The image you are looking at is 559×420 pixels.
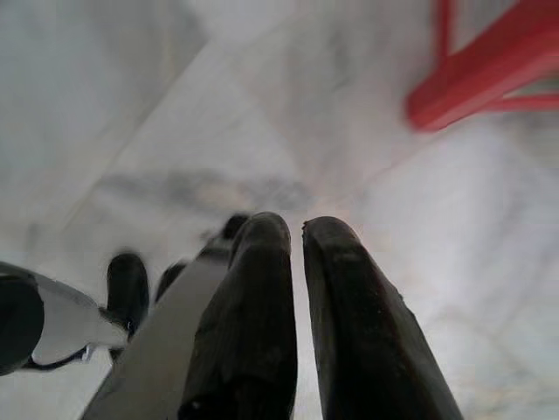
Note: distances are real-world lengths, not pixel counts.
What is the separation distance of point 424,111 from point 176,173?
0.43m

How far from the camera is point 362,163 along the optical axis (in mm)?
619

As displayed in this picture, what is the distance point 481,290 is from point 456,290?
0.05 m

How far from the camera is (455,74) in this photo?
46.1 cm

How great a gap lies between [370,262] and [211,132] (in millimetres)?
585

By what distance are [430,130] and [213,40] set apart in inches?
15.91

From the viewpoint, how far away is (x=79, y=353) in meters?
0.41

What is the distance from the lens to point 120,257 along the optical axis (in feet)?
2.10

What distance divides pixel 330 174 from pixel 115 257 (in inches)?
16.45

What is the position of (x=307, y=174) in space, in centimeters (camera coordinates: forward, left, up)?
(62.4, -5.1, 5.1)

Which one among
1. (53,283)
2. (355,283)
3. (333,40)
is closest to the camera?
(355,283)

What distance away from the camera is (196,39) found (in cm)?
61.6

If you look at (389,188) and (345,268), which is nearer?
(345,268)

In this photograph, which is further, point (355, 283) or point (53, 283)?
point (53, 283)

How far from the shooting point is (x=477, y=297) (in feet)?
2.09

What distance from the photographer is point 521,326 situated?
641 mm

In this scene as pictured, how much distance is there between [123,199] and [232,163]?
0.689 ft

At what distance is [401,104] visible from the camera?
61.1 centimetres

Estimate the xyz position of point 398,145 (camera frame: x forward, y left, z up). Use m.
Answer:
(0.616, -0.210, 0.101)

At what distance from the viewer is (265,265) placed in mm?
68

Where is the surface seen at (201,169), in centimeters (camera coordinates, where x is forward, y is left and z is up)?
(62.9, 13.8, 6.1)

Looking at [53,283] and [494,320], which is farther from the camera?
[494,320]

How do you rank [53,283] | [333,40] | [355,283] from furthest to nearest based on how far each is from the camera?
[333,40], [53,283], [355,283]
